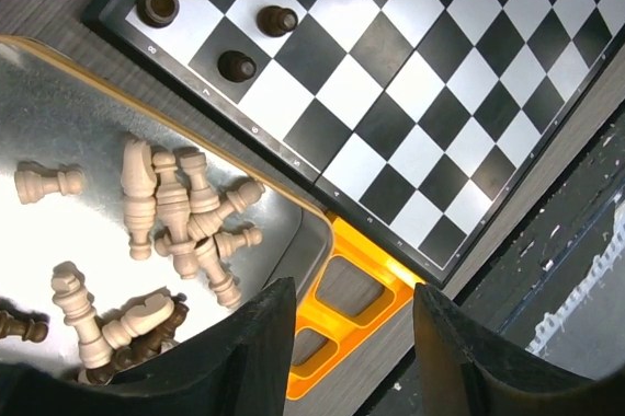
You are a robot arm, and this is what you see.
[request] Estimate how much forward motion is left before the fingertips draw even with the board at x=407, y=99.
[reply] about 17.4 cm
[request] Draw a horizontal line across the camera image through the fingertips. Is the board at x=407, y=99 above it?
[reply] yep
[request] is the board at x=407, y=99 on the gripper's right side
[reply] yep
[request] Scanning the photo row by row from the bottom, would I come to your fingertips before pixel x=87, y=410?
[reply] nope
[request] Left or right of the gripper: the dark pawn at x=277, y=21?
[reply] left
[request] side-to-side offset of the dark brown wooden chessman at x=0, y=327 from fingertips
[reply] left by 17.8 cm
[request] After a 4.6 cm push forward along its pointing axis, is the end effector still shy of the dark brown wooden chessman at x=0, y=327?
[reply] nope
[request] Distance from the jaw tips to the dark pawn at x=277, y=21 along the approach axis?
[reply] about 14.4 cm
